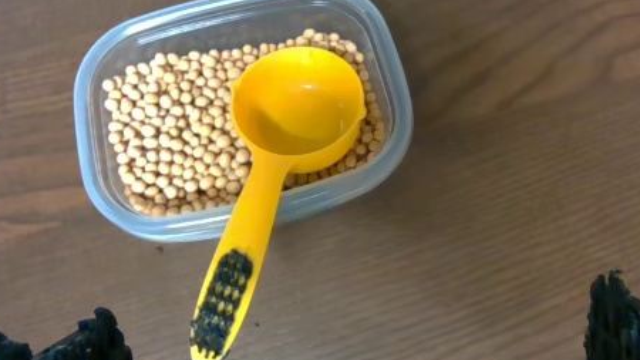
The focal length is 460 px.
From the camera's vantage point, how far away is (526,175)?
282mm

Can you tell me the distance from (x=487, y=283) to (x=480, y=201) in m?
0.05

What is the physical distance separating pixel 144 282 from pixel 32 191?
0.10 metres

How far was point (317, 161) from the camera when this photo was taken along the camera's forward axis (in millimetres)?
217

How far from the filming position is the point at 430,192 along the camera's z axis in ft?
0.93

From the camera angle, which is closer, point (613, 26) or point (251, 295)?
point (251, 295)

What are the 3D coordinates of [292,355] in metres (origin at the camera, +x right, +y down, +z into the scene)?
(-0.015, 0.099, 0.262)

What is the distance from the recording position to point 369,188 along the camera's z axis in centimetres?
21.4

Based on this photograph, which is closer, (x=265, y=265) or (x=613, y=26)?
(x=265, y=265)

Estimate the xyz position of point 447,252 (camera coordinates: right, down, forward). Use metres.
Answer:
(0.076, 0.043, 0.272)

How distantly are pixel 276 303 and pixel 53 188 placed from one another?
0.521 feet

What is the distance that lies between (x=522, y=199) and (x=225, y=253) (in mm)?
184

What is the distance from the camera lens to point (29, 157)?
0.30 meters

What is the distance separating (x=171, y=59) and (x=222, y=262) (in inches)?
4.80

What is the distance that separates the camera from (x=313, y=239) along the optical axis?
0.916ft

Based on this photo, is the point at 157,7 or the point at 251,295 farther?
the point at 157,7

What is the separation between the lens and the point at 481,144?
0.949 feet

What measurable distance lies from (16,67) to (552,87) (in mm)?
360

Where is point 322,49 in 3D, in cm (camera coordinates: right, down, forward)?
(0.1, -7.2, 25.4)

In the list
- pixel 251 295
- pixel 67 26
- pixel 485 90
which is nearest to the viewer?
pixel 251 295

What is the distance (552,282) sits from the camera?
0.26 metres

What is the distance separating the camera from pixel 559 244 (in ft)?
0.88

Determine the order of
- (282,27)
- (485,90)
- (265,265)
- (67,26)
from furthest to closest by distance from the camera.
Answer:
(67,26)
(485,90)
(265,265)
(282,27)
